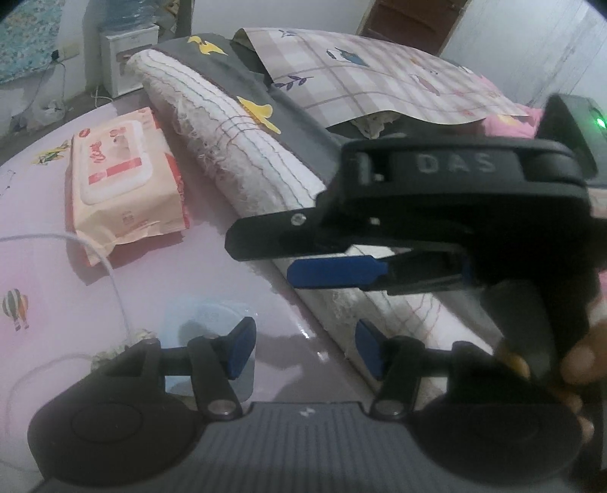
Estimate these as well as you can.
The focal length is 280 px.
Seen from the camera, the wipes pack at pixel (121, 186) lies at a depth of 21 centimetres.
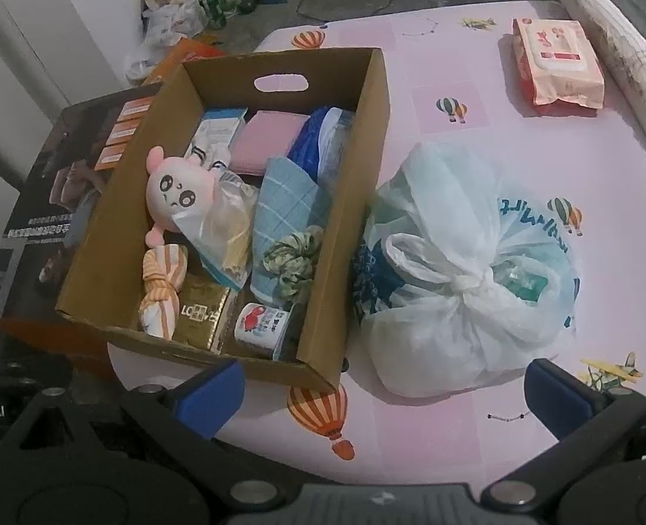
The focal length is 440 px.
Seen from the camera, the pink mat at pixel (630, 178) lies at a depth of 46 centimetres.
